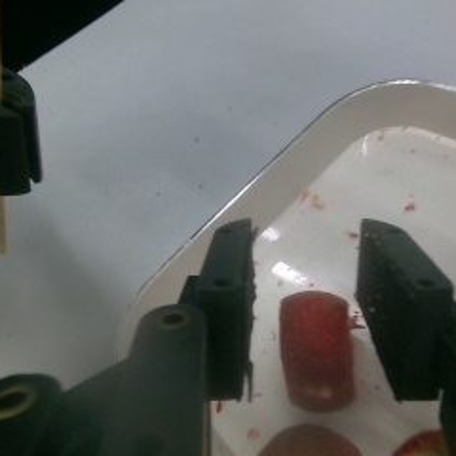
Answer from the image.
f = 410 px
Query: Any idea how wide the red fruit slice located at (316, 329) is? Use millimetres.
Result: ~19mm
